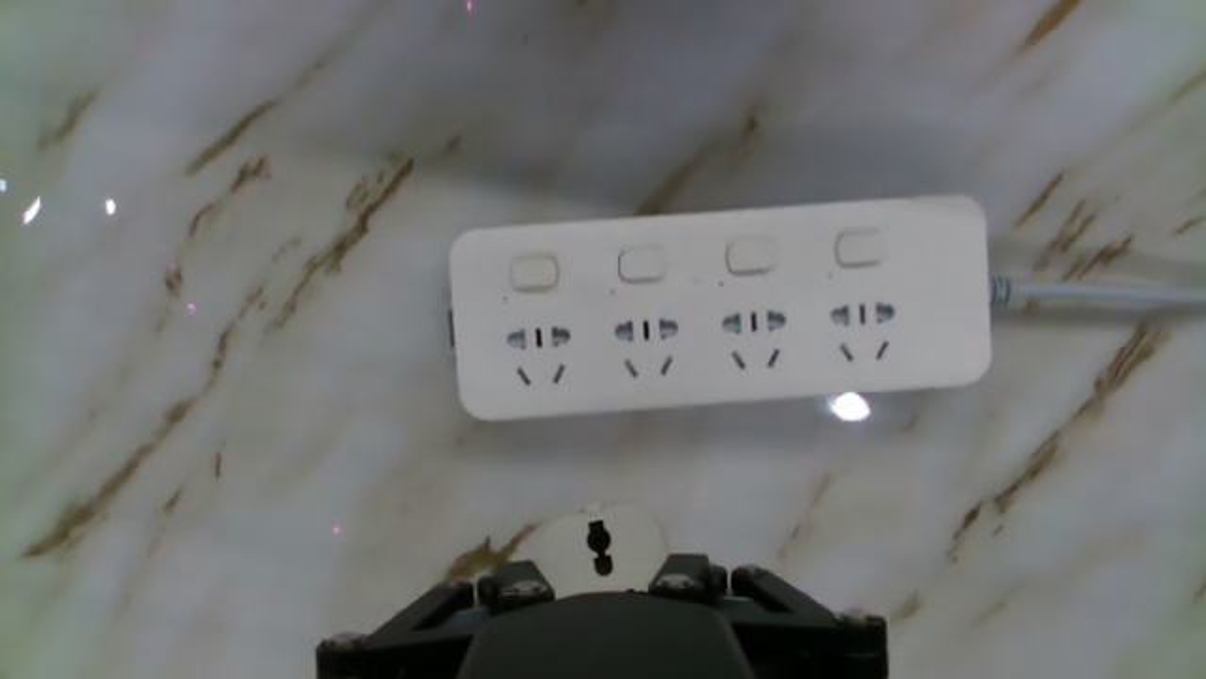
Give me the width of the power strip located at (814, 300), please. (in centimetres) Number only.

7.2

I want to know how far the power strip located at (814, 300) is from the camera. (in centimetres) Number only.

32.9

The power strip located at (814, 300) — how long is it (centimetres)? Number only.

20.6

